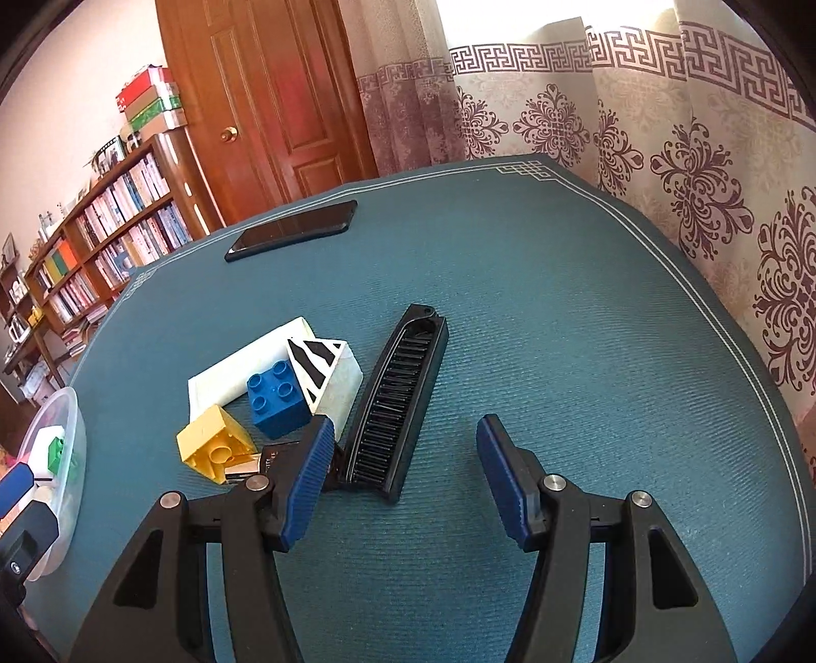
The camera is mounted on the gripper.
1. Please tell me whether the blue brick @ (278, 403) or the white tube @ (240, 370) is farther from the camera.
The white tube
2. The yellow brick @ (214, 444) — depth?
12.7 centimeters
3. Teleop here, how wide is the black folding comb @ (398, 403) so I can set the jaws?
2.9 centimeters
